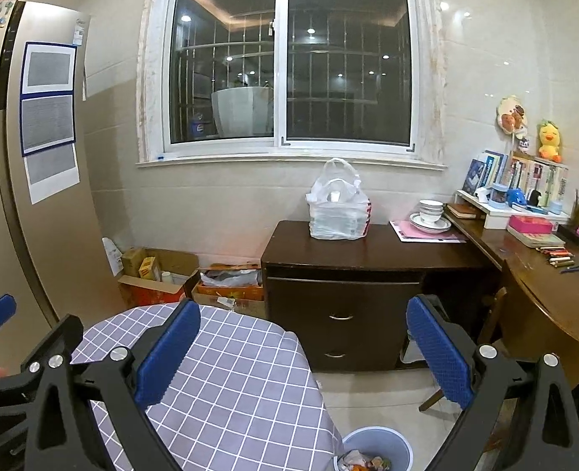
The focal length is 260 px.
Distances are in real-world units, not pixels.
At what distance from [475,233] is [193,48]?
5.428 ft

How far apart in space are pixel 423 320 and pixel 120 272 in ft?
5.363

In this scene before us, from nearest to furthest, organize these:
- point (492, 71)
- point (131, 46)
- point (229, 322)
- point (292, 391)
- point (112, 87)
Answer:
point (292, 391) → point (229, 322) → point (492, 71) → point (131, 46) → point (112, 87)

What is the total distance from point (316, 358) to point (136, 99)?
160.1cm

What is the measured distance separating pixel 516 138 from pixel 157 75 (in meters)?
1.986

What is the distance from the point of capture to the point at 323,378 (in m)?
1.097

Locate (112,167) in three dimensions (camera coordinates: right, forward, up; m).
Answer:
(-1.111, 1.299, 0.407)

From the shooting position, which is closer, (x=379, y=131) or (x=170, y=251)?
(x=379, y=131)

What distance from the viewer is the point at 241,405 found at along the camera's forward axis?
344 mm

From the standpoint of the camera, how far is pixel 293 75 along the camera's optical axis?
108.5 centimetres

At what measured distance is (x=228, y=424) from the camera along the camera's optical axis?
1.012ft

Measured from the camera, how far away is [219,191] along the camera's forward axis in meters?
1.264

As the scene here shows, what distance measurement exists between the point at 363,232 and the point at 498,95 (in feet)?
3.354

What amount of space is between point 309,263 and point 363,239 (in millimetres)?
294

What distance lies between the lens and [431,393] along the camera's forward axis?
92.4 centimetres

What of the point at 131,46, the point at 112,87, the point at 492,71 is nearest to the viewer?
the point at 492,71

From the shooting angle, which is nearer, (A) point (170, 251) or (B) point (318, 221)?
(B) point (318, 221)

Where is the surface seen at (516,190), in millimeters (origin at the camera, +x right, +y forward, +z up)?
(978, 786, 186)

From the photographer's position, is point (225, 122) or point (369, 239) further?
point (225, 122)

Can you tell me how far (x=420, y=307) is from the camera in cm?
9.8

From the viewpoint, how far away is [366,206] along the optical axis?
98.7 centimetres

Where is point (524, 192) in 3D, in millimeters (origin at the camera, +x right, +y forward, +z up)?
(1135, 862, 197)

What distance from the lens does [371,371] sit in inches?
43.75
